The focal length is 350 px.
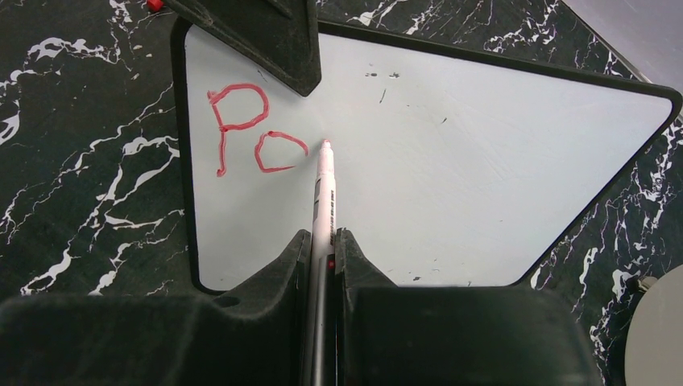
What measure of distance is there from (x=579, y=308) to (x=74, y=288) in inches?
19.84

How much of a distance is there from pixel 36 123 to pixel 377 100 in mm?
278

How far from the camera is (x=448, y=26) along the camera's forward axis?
41.8 cm

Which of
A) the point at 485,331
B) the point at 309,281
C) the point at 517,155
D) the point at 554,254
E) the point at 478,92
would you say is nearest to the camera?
the point at 485,331

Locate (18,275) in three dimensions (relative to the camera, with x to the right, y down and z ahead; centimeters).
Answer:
(-24.0, 5.8, 25.6)

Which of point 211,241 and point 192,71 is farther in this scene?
point 211,241

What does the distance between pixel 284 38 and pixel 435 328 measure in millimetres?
143

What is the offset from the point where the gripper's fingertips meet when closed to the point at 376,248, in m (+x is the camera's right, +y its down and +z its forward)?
(0.034, 0.022, 0.120)

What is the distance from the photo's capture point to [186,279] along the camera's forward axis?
0.948 feet

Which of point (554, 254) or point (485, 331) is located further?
point (554, 254)

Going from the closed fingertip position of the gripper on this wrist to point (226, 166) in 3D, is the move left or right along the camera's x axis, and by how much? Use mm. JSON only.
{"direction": "left", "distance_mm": 58}

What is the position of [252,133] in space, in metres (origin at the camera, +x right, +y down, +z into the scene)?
(-0.048, -0.034, 0.188)

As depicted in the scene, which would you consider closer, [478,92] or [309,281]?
[309,281]

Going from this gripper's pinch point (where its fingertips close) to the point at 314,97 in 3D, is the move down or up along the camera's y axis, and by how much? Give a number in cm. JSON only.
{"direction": "up", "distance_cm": 6.9}

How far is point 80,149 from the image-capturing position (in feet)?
0.92

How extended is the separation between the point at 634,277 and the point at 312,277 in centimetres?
49.8

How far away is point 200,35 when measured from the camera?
151 mm

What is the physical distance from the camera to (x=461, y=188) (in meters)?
0.24

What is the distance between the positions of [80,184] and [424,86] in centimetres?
27.4

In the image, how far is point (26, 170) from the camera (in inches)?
10.57

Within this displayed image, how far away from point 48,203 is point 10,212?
0.080ft

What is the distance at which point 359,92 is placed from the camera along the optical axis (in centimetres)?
18.2

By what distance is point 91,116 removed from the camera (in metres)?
0.29

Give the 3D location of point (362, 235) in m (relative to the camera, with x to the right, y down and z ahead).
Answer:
(0.015, 0.028, 0.256)

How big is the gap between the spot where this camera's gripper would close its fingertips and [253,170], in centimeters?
7.8

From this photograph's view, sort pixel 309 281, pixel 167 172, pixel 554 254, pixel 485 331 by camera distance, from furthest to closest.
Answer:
pixel 554 254
pixel 167 172
pixel 309 281
pixel 485 331

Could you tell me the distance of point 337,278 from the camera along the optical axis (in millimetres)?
109
